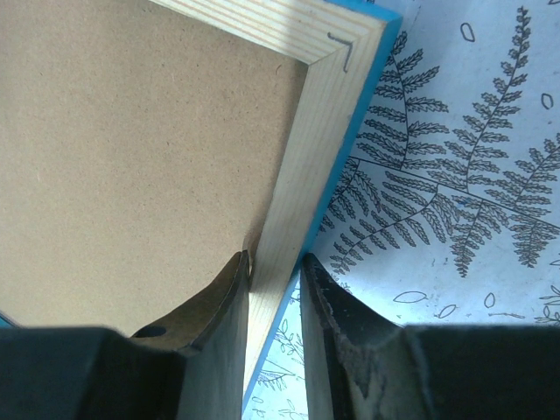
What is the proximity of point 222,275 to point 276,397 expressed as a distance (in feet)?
0.436

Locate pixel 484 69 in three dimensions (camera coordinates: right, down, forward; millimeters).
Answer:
(52, -36, 96)

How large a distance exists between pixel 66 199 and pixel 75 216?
1.0 centimetres

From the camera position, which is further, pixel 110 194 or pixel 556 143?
pixel 110 194

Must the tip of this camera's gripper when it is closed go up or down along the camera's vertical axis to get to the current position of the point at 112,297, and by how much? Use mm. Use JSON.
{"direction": "down", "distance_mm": 32}

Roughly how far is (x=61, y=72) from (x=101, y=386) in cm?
15.1

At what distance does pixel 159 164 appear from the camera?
0.487 feet

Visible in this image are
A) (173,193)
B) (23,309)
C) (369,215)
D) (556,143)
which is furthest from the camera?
(23,309)

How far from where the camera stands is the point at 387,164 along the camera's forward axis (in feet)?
0.391

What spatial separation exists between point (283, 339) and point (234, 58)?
13.2 cm

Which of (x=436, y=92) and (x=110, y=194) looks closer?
(x=436, y=92)

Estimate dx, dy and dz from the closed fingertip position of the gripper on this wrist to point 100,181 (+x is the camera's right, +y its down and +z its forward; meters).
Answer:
(-0.080, -0.033, 0.021)

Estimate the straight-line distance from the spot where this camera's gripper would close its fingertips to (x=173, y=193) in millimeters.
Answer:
49

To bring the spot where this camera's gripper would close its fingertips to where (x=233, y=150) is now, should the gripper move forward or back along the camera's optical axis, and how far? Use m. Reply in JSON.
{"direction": "back", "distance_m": 0.019}

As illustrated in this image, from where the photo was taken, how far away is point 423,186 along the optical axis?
11.8 cm

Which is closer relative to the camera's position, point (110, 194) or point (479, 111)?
point (479, 111)

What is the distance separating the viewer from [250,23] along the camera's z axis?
0.103 m

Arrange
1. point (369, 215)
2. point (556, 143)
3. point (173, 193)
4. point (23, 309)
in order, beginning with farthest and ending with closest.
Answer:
1. point (23, 309)
2. point (173, 193)
3. point (369, 215)
4. point (556, 143)

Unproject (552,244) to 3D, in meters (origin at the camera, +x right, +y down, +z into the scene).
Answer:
(0.079, 0.010, 0.109)

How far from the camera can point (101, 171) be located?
16.6 cm

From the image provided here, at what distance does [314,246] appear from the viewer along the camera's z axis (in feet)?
0.487

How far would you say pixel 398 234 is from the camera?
130 mm

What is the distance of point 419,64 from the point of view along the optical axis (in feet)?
0.335

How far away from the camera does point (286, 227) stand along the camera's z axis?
0.131m

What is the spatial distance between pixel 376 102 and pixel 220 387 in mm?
87

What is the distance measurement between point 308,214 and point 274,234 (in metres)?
0.017

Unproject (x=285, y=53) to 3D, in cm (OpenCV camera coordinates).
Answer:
(0.2, -4.3, 10.4)
